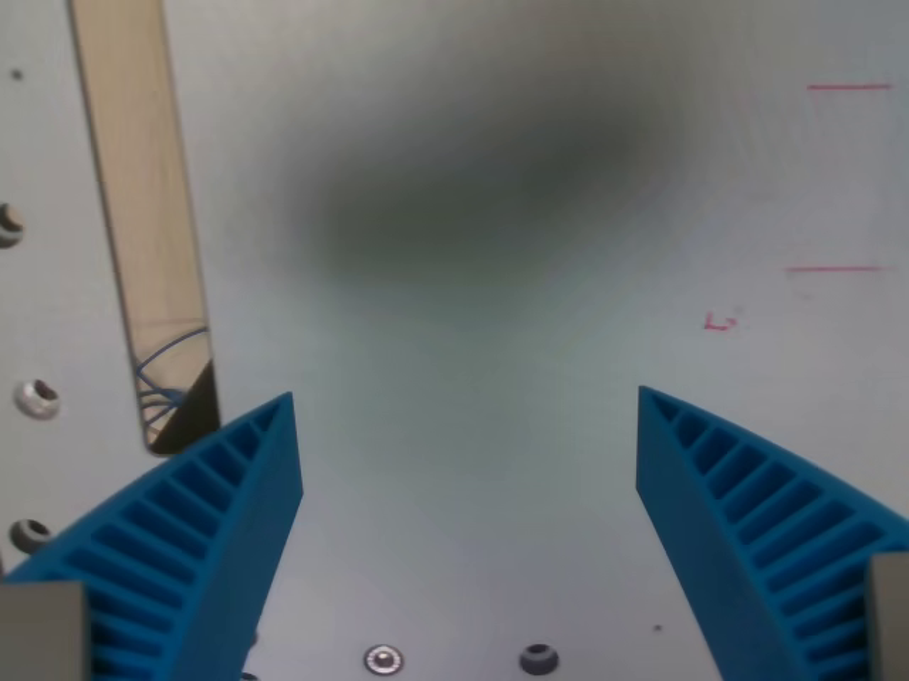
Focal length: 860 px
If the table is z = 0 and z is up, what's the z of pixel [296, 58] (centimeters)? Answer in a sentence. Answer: Measured up from the table, pixel [296, 58] is at 0.0 centimetres.
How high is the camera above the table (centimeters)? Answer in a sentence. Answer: The camera is 30.8 centimetres above the table.
